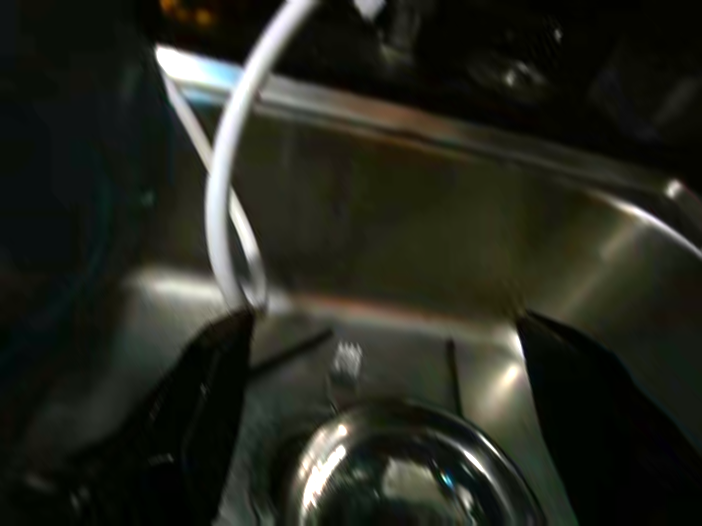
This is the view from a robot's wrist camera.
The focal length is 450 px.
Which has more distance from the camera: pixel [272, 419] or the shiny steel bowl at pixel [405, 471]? pixel [272, 419]
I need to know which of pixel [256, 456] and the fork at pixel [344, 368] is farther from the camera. fork at pixel [344, 368]
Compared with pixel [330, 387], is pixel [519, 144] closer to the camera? Yes.
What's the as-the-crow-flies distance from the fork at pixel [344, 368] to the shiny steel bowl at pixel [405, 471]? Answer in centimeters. 12.3
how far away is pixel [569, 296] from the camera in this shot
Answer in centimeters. 39.9
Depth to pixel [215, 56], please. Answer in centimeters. 31.1
